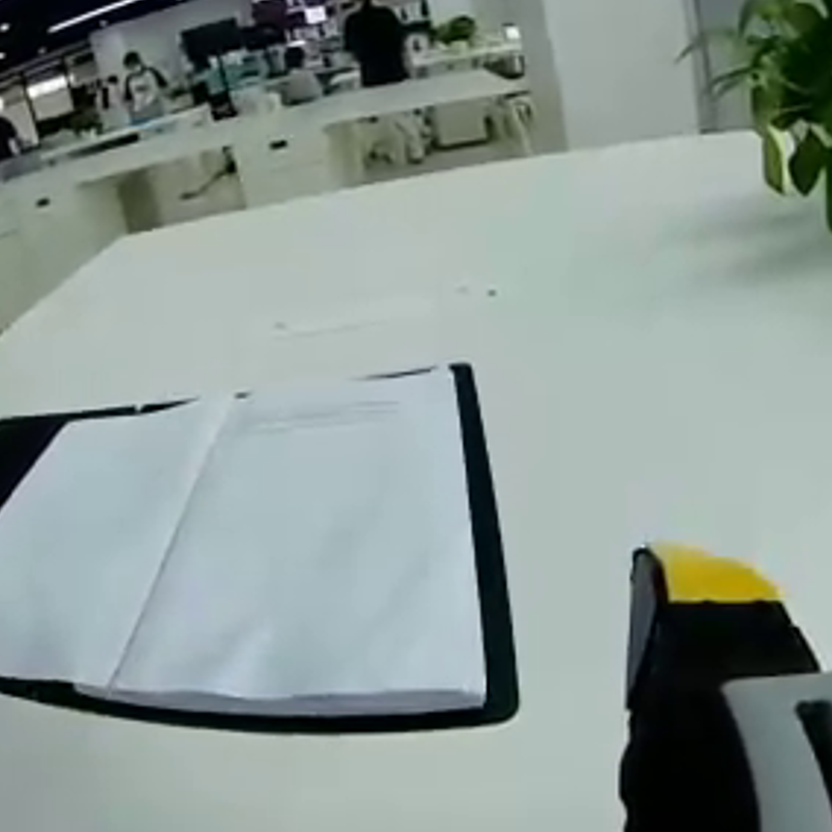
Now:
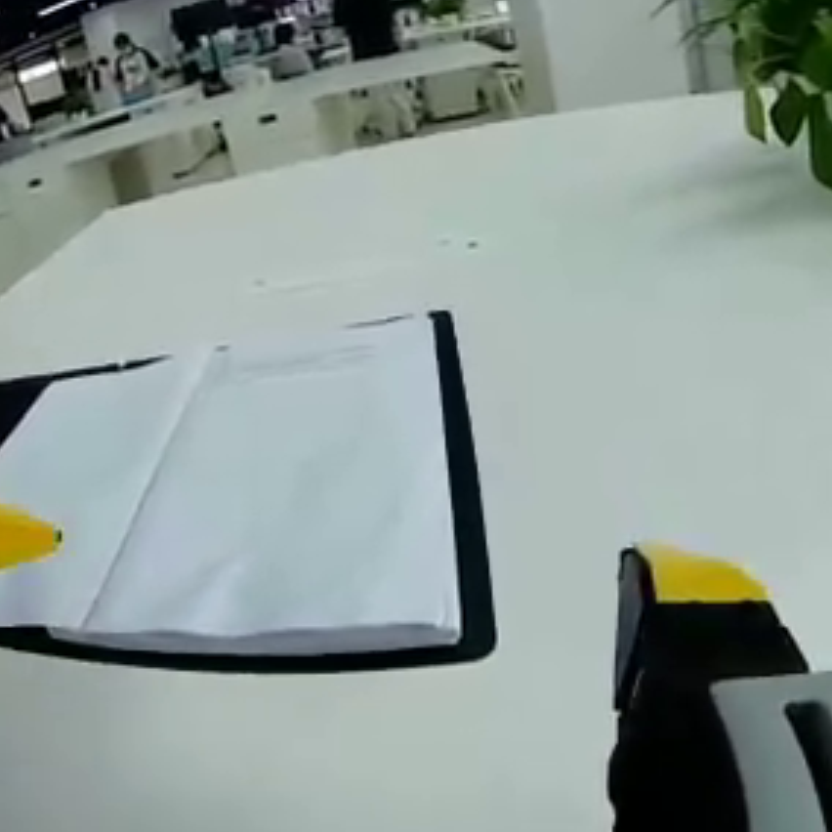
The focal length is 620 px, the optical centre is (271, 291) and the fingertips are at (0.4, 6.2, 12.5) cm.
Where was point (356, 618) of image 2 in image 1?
[384, 683]
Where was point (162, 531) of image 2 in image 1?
[188, 588]
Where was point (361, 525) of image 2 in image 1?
[387, 586]
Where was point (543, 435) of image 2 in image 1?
[564, 494]
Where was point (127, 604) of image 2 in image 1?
[155, 663]
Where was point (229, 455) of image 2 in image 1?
[254, 511]
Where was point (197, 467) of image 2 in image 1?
[222, 522]
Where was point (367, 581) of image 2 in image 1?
[395, 645]
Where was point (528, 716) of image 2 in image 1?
[549, 774]
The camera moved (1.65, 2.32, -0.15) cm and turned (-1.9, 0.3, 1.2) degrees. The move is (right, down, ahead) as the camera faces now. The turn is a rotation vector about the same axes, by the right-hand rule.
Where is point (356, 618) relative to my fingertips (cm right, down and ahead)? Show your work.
In image 1: (384, 683)
Lens distortion: too large to triangulate
Depth ≈ 24.3 cm
Right of the camera ≈ 3.7 cm
Down from the camera ≈ 14.4 cm
Offset = (right, down, depth) − fingertips = (3.7, 14.4, 24.3) − (0.4, 6.2, 12.5) = (3.3, 8.2, 11.8) cm
Would closing now pinch that exact spot? no
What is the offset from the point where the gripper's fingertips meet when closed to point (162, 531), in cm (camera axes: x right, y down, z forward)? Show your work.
In image 1: (188, 588)
Lens distortion: too large to triangulate
Depth ≈ 33.4 cm
Right of the camera ≈ -6.3 cm
Down from the camera ≈ 13.8 cm
Offset = (right, down, depth) − fingertips = (-6.3, 13.8, 33.4) − (0.4, 6.2, 12.5) = (-6.7, 7.6, 20.9) cm
Would closing now pinch that exact spot? no
